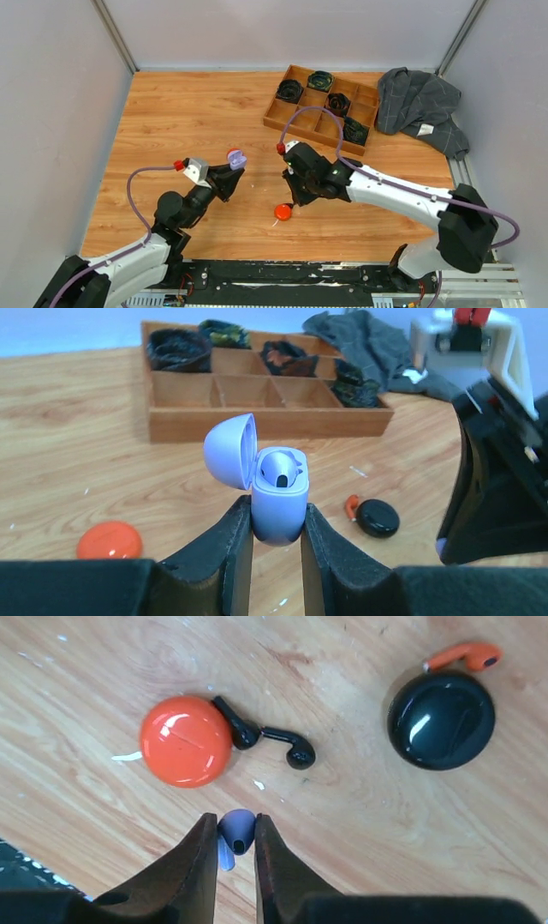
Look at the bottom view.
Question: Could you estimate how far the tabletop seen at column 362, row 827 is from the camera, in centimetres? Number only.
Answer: 23

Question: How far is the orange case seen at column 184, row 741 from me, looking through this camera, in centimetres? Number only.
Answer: 20

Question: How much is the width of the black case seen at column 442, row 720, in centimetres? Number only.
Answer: 5

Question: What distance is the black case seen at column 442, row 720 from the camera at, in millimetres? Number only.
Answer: 187

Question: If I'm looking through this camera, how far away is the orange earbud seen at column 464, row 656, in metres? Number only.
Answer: 0.19

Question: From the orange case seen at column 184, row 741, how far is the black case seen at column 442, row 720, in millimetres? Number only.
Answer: 125

